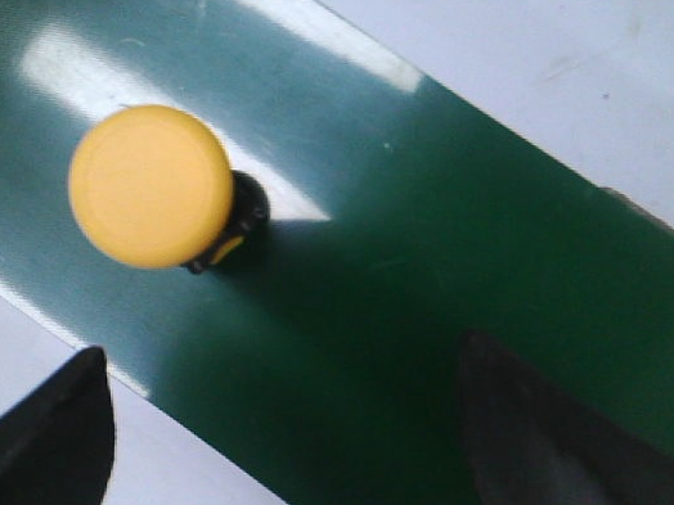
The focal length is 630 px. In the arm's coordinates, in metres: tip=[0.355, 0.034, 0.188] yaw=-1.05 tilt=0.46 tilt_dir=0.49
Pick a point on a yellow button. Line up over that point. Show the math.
Yellow button: at (151, 176)
Spot straight below the gripper: (287, 340)
Error right in the image ≈ -0.026 m
Error up in the image ≈ 0.040 m
Image right, in the arm's axes = (cos(yaw), sin(yaw)) = (cos(-1.05), sin(-1.05)) = (0.498, -0.867)
Image up, in the arm's axes = (-sin(yaw), cos(yaw)) = (0.867, 0.498)
Move = error right * image right + error up * image up = -0.026 * (0.498, -0.867) + 0.040 * (0.867, 0.498) = (0.022, 0.042) m
Target = tip + move = (0.355, 0.034) + (0.022, 0.042) = (0.377, 0.076) m
Length of the move = sqrt(0.022^2 + 0.042^2) = 0.047 m
Lined up before moving (within 0.02 m)? 0.047 >= 0.02, so no
